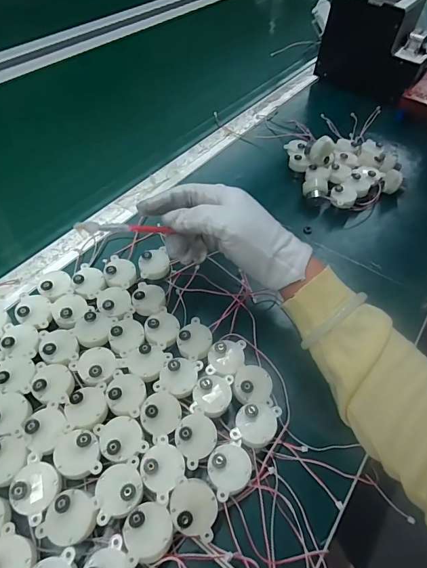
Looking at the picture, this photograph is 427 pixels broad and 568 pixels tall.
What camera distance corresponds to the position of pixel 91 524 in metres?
0.256

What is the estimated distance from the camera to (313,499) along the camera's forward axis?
29.0 centimetres

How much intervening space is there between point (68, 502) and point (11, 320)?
0.169 meters

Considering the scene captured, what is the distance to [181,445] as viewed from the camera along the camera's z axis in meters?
0.289

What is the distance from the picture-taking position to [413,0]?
591mm

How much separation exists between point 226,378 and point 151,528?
0.388ft

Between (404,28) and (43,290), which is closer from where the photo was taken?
(43,290)

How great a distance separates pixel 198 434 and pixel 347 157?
1.367ft

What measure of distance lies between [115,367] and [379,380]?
213mm

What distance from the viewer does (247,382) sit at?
0.313m

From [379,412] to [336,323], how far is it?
72mm

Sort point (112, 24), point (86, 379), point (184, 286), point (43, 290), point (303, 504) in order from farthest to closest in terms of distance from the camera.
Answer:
1. point (112, 24)
2. point (184, 286)
3. point (43, 290)
4. point (86, 379)
5. point (303, 504)

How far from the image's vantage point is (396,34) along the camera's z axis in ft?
1.927

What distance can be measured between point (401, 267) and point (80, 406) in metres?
0.370

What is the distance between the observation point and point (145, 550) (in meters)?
0.246

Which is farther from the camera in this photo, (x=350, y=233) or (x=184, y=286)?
(x=350, y=233)

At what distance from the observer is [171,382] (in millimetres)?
318

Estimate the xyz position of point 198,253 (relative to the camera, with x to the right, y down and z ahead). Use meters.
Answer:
(-0.014, -0.029, 0.354)

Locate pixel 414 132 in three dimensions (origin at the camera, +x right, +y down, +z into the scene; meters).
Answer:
(0.339, -0.257, 0.630)

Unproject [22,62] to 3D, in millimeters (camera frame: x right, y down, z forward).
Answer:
(-406, -470, 785)

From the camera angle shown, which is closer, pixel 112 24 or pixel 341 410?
pixel 341 410

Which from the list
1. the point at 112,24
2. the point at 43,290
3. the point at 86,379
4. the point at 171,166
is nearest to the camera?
the point at 86,379

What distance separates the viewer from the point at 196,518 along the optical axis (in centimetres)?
26.1
